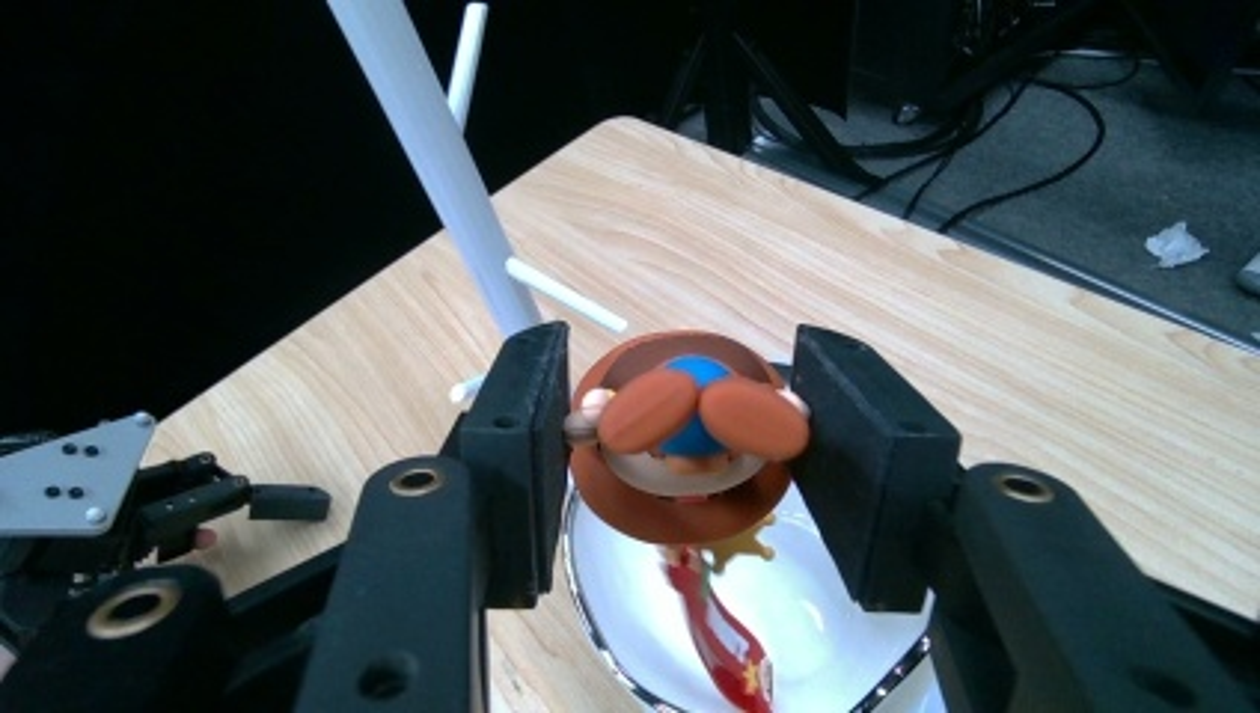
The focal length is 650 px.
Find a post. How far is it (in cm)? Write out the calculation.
Location: (432, 147)
Endpoints: (413, 171), (466, 144)
Span in the image = √((466 - 413)² + (171 - 144)²) = 59 px
Real span ≈ 2.0 cm
Depth = focal length × real span / span in the image = 650 × 2.0 / 59 = 22.0 cm
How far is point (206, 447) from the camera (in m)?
0.432
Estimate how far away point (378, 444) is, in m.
0.397
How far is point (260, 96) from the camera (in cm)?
89.9
